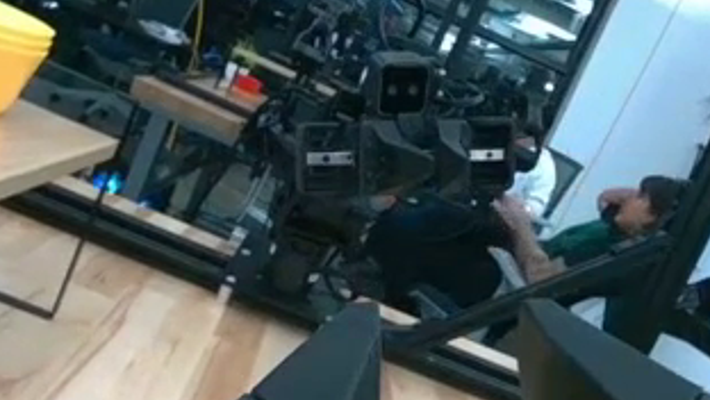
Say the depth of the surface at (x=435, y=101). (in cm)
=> 62.9
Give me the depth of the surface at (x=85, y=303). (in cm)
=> 61.3
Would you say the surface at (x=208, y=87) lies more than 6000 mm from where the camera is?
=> no
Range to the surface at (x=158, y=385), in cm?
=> 53.7
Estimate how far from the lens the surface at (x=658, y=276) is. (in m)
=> 0.749
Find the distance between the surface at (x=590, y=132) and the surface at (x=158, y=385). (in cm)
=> 448.1
